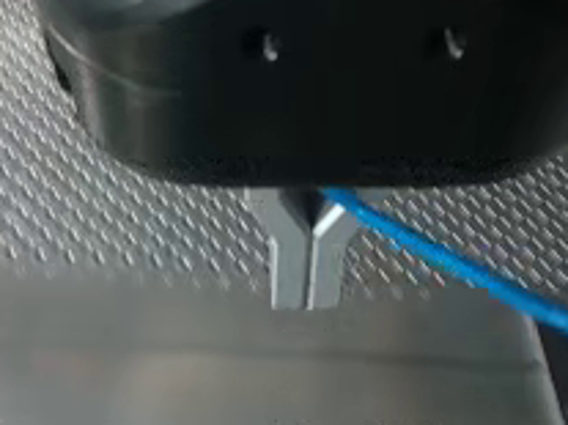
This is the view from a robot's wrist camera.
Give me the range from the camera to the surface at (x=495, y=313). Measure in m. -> 0.580 m
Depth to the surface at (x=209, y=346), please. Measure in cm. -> 53.3 cm
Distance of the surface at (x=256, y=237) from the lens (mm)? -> 605 mm
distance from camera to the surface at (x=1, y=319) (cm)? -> 52.8 cm
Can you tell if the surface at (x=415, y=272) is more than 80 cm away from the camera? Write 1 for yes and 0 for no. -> 0
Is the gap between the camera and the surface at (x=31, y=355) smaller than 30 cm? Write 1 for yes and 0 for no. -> 0
